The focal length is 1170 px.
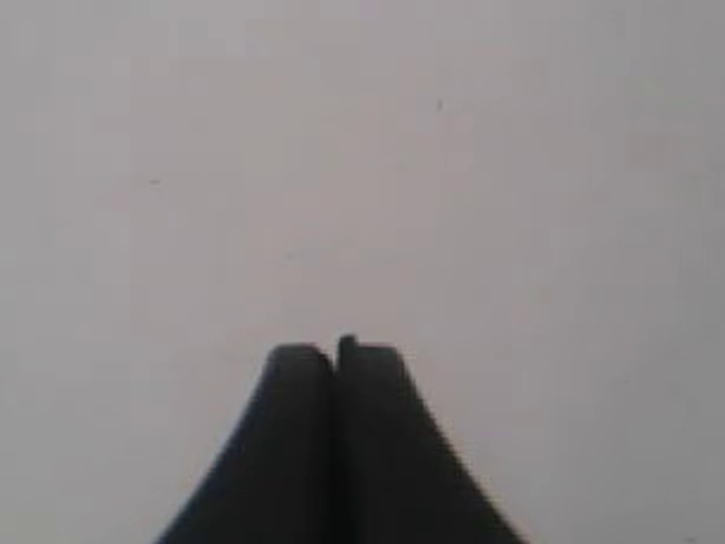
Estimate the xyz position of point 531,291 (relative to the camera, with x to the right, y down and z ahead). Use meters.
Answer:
(0.041, 0.004, 0.293)

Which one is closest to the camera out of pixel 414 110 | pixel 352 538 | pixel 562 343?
pixel 352 538

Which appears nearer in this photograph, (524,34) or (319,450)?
(319,450)

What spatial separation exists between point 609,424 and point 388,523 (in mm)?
190

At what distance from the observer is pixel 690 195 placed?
1.026 feet

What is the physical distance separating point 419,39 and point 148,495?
170mm

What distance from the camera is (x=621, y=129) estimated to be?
331 mm

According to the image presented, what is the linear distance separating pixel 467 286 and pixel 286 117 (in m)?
0.081

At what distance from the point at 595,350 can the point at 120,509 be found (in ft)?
0.371

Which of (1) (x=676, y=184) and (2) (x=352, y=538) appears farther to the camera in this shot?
(1) (x=676, y=184)

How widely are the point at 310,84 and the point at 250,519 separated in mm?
272

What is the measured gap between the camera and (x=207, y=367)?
280 mm

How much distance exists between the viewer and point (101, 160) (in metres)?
0.329

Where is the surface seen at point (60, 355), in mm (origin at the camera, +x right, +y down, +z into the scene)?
(-73, 20, 284)

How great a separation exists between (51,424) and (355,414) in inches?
7.29

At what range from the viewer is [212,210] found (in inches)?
12.40

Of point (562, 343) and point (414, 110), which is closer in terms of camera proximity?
point (562, 343)

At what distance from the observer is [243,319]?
290mm

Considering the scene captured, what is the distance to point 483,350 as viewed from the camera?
282 mm

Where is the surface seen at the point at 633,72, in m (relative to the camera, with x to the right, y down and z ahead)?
(0.081, -0.059, 0.347)

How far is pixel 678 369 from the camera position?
0.276 meters

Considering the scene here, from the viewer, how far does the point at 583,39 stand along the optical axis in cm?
35.8

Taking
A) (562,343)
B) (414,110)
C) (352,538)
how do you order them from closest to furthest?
(352,538), (562,343), (414,110)
